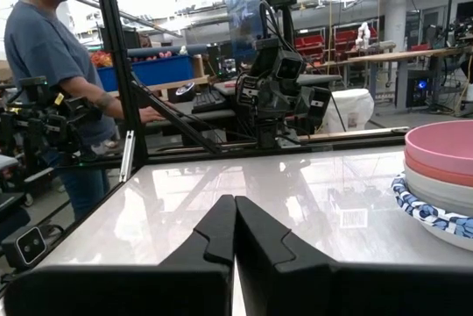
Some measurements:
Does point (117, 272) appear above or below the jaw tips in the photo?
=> Below.
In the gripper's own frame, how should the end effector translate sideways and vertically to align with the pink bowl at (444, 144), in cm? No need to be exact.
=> 33cm to the right, 6cm down.
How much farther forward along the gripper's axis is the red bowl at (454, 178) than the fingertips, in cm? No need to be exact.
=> 19cm.
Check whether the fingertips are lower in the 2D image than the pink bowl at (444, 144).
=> Yes.
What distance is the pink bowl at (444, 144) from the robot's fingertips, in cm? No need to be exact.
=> 45cm.
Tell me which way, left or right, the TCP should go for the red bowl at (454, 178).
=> Right.
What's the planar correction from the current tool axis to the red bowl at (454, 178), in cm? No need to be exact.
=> 27cm to the right, 7cm down.
